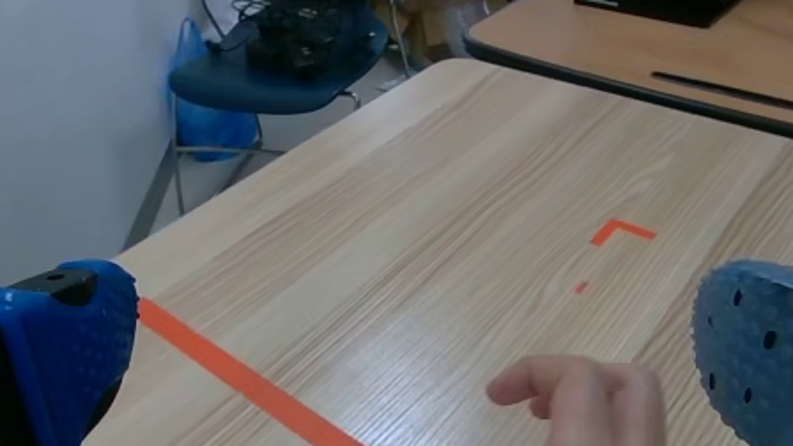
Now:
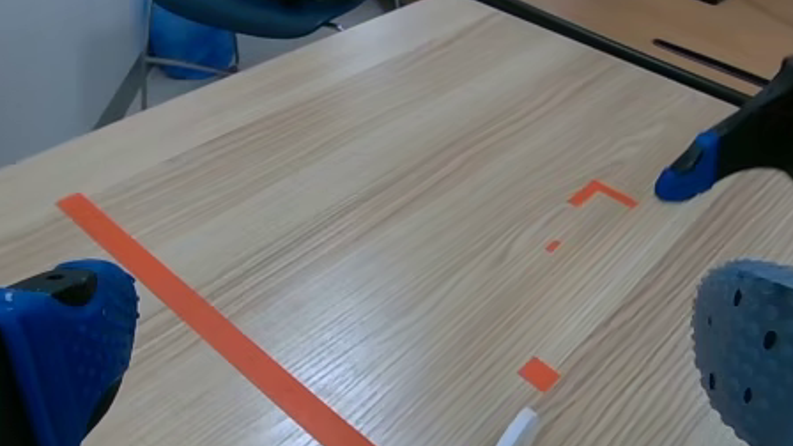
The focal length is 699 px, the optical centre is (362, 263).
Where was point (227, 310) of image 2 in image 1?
[291, 388]
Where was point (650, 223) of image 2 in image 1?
[670, 253]
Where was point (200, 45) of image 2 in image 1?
[225, 127]
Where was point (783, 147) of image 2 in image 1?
moved
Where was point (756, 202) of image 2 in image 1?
[771, 218]
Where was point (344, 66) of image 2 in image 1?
[365, 142]
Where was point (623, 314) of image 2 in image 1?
[656, 343]
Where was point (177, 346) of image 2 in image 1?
[252, 426]
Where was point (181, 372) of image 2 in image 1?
out of view
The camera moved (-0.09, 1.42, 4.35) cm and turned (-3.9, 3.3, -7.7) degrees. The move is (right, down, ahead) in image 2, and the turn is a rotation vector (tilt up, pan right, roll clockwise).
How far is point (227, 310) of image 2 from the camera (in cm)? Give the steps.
Same point in image 1: (291, 388)
Lens distortion: small
With the camera's turn undone = (291, 388) rotated by (3.9, -3.3, 7.7) degrees = (238, 327)
Shift in y = 327 - 310 = 17 px
Pixels from centre = 327 - 263 = 64 px
Depth = (focal length · move down - pixels from centre · move ahead) / shift = (699 · 1.42 - 64 · 4.35) / 17 = (992.58 - 278.4) / 17 = 714.18 / 17 = 42.0 cm
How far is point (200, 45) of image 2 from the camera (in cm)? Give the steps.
Same point in image 1: (225, 127)
Lens distortion: small
With the camera's turn undone = (225, 127) rotated by (3.9, -3.3, 7.7) degrees = (204, 54)
Shift in y = 54 - 45 = 9 px, too small to triangulate
Depth ≈ 196.5 cm
